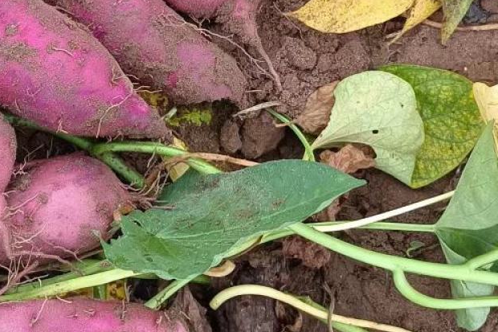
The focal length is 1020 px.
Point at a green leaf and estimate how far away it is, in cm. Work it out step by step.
Location: (222, 217)
Opposite edges: (106, 257), (348, 174)
Span in pixels = √((348 - 106)² + (257 - 174)²) = 256 px
Real span ≈ 11.0 cm
Depth = focal length · real span / span in pixels = 1020 · 11.0 / 256 = 43.8 cm
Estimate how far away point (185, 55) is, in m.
0.504
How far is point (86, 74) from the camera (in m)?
0.480
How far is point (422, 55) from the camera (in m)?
0.524
